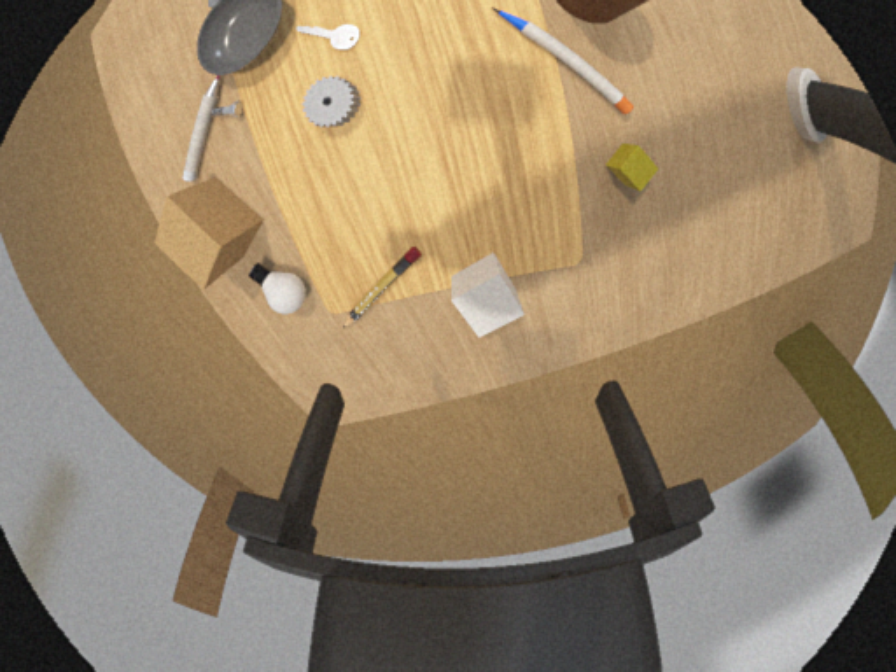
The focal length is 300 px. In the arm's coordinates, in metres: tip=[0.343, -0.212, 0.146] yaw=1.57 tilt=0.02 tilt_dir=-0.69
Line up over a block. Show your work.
Block: pixel (485, 296)
Where the gripper would land: (464, 253)
Gap right in the image ≈ 0.015 m
Gap up in the image ≈ -0.018 m
Image right, in the arm's axes = (cos(yaw), sin(yaw)) = (cos(1.57), sin(1.57)) = (0.001, 1.000)
Image up, in the arm's axes = (-sin(yaw), cos(yaw)) = (-1.000, 0.001)
Move = gap right × image right + gap up × image up = 0.015 × (0.001, 1.000) + (-0.018) × (-1.000, 0.001) = (0.018, 0.015) m
Goal = tip + move = (0.343, -0.212) + (0.018, 0.015) = (0.361, -0.197) m
Distance to move = √(0.018² + 0.015²) = 0.023 m
Lined up before the move (within 0.02 m)? 0.023 ≥ 0.02, so no
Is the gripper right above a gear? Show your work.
Gear: pixel (338, 105)
Where the gripper would land: (464, 253)
Gap right in the image ≈ -0.084 m
Gap up in the image ≈ 0.123 m
Image right, in the arm's axes = (cos(yaw), sin(yaw)) = (cos(1.57), sin(1.57)) = (0.001, 1.000)
Image up, in the arm's axes = (-sin(yaw), cos(yaw)) = (-1.000, 0.001)
Move = gap right × image right + gap up × image up = -0.084 × (0.001, 1.000) + 0.123 × (-1.000, 0.001) = (-0.123, -0.084) m
Goal = tip + move = (0.343, -0.212) + (-0.123, -0.084) = (0.220, -0.296) m
Distance to move = √((-0.123)² + (-0.084)²) = 0.149 m
Lined up (within 0.02 m)? 0.149 ≥ 0.02, so no
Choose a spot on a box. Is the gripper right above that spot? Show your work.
Box: pixel (207, 230)
Where the gripper would land: (464, 253)
Gap right in the image ≈ -0.187 m
Gap up in the image ≈ 0.058 m
Image right, in the arm's axes = (cos(yaw), sin(yaw)) = (cos(1.57), sin(1.57)) = (0.001, 1.000)
Image up, in the arm's axes = (-sin(yaw), cos(yaw)) = (-1.000, 0.001)
Move = gap right × image right + gap up × image up = -0.187 × (0.001, 1.000) + 0.058 × (-1.000, 0.001) = (-0.058, -0.187) m
Goal = tip + move = (0.343, -0.212) + (-0.058, -0.187) = (0.285, -0.399) m
Distance to move = √((-0.058)² + (-0.187)²) = 0.196 m
Lined up (within 0.02 m)? 0.196 ≥ 0.02, so no
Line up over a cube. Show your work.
Cube: pixel (632, 167)
Where the gripper would land: (464, 253)
Gap right in the image ≈ 0.121 m
Gap up in the image ≈ 0.085 m
Image right, in the arm's axes = (cos(yaw), sin(yaw)) = (cos(1.57), sin(1.57)) = (0.001, 1.000)
Image up, in the arm's axes = (-sin(yaw), cos(yaw)) = (-1.000, 0.001)
Move = gap right × image right + gap up × image up = 0.121 × (0.001, 1.000) + 0.085 × (-1.000, 0.001) = (-0.085, 0.121) m
Goal = tip + move = (0.343, -0.212) + (-0.085, 0.121) = (0.258, -0.091) m
Distance to move = √((-0.085)² + 0.121²) = 0.148 m
Lined up before the move (within 0.02 m)? 0.148 ≥ 0.02, so no
